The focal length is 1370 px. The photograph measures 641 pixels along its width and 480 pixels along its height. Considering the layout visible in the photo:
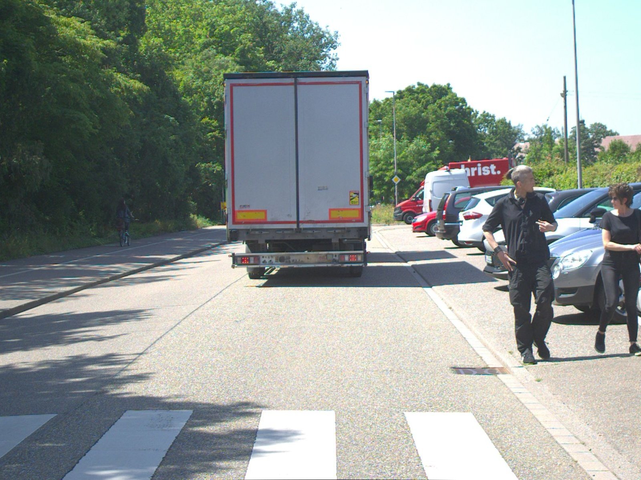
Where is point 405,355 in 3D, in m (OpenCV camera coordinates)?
(0.86, 1.16, 13.89)

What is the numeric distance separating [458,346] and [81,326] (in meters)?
5.57

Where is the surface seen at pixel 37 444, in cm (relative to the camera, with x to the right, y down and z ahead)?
(-185, 133, 896)

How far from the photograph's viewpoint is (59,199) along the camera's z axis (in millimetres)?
50198

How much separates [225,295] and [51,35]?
2876cm

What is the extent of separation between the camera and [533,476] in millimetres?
7829

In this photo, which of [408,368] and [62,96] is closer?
[408,368]

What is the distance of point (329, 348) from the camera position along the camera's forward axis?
1447cm

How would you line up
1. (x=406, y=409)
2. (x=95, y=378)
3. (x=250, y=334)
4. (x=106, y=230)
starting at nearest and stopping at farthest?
(x=406, y=409) → (x=95, y=378) → (x=250, y=334) → (x=106, y=230)

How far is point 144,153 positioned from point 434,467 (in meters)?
61.8

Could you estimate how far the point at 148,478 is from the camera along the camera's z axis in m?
7.66

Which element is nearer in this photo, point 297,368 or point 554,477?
point 554,477

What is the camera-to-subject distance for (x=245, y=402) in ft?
35.0

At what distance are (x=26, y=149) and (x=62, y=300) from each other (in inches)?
818

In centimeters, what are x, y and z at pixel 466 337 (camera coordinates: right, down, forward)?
(167, 111, 1567)

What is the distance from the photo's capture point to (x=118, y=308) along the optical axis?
20.6 m

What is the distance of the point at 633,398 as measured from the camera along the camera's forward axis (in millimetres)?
10501

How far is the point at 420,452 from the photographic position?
857 cm

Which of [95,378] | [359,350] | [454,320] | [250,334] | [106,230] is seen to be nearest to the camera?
[95,378]

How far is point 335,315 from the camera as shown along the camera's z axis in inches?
722

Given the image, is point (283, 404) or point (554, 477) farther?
point (283, 404)

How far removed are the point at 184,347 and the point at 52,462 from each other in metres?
6.48

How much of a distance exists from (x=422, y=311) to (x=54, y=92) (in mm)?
24296
